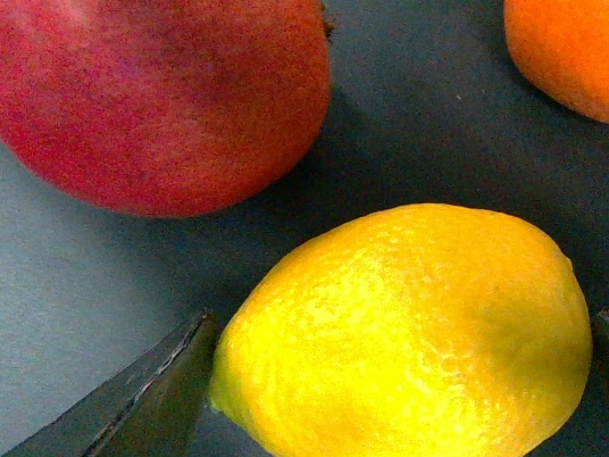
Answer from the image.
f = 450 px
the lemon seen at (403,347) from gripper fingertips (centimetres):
2.2
